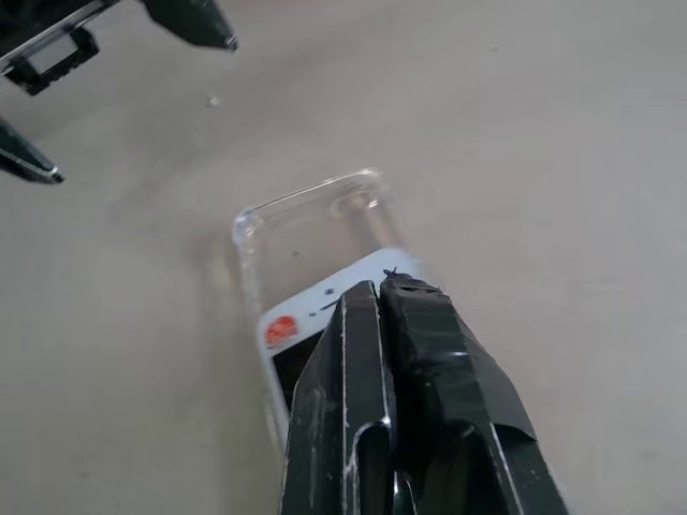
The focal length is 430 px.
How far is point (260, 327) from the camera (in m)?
0.137
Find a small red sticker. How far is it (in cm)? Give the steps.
Position in the image: (284, 327)
Edge pixels: (266, 338), (295, 321)
Size in pixels = sqrt((295 - 266)^2 + (338 - 321)^2) = 34 px
Actual size ≈ 1.1 cm
Depth = focal length * actual size / size in pixels = 430 * 1.1 / 34 = 13.9 cm
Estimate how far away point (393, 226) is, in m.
0.161
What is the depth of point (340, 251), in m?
0.162
